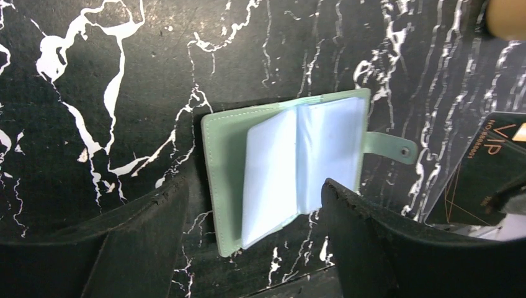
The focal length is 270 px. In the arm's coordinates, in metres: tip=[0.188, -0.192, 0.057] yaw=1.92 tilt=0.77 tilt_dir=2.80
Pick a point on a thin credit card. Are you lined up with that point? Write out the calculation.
Thin credit card: pixel (490, 170)
Where the gripper would land if lowered straight down: (226, 164)
Offset right in the image ≈ 0.125 m
Offset up in the image ≈ 0.004 m
Image right, in the arm's axes = (cos(yaw), sin(yaw)) = (cos(1.92), sin(1.92)) = (-0.342, 0.940)
Image up, in the arm's axes = (-sin(yaw), cos(yaw)) = (-0.940, -0.342)
Move = offset right · image right + offset up · image up = 0.125 · (-0.342, 0.940) + 0.004 · (-0.940, -0.342) = (-0.047, 0.116) m
Goal = tip + move = (0.188, -0.192) + (-0.047, 0.116) = (0.141, -0.076) m
Distance to move = √((-0.047)² + 0.116²) = 0.125 m
Lined up (within 0.02 m)? 0.125 ≥ 0.02, so no
